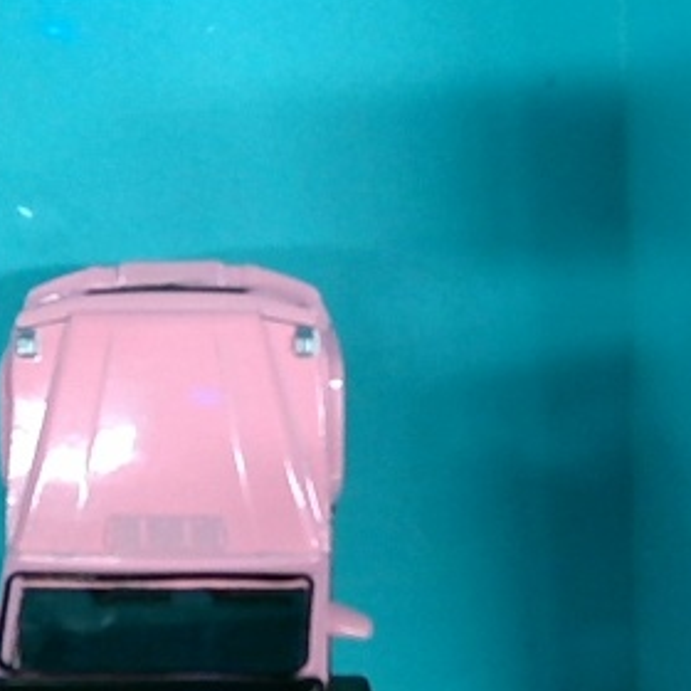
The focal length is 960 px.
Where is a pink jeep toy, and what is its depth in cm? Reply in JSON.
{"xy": [171, 393], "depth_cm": 14.9}
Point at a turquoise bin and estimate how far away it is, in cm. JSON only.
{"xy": [33, 16], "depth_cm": 16.5}
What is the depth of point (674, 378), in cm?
19.9
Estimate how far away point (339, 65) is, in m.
0.18
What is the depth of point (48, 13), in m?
0.17
